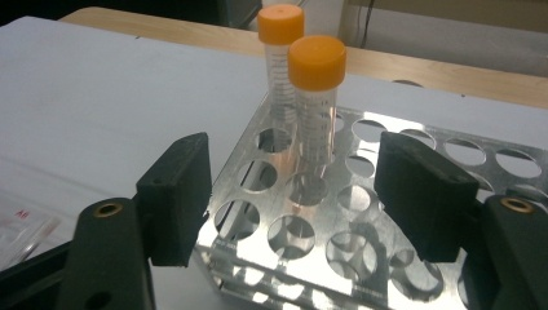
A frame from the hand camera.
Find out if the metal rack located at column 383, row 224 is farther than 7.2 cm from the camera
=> yes
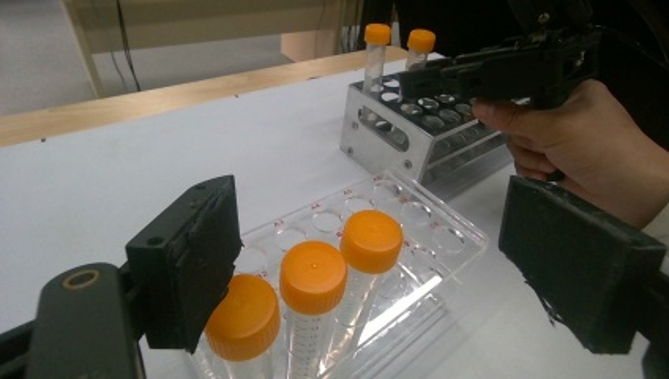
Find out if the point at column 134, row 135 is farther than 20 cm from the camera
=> yes
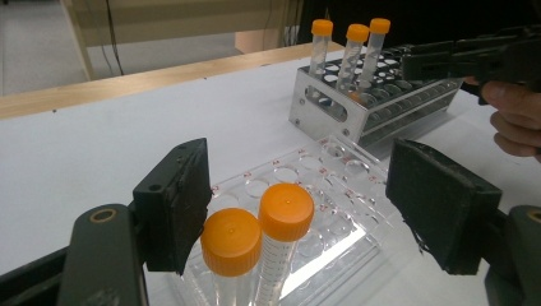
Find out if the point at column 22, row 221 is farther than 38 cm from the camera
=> no
